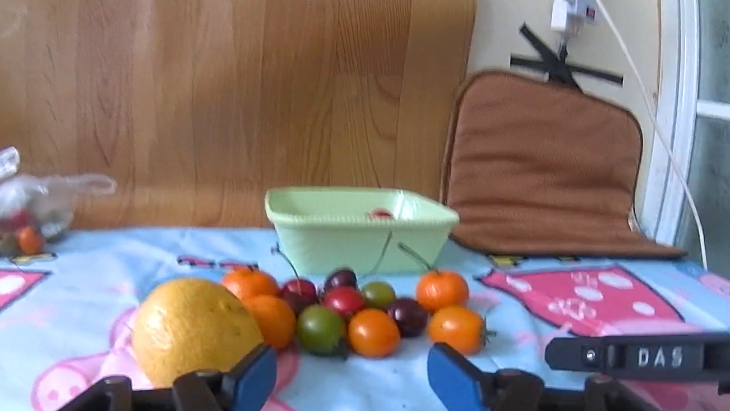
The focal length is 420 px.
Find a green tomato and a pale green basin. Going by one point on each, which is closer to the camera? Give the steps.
Green tomato: at (321, 328), depth ≈ 24.0 cm
Pale green basin: at (362, 228), depth ≈ 34.2 cm
Depths: 24.0 < 34.2
Answer: green tomato
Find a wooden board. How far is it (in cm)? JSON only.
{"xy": [219, 54], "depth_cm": 45.8}
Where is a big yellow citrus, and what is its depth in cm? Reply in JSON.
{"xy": [197, 338], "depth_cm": 16.9}
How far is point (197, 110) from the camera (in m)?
0.482
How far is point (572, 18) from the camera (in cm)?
48.0
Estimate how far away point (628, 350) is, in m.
0.150
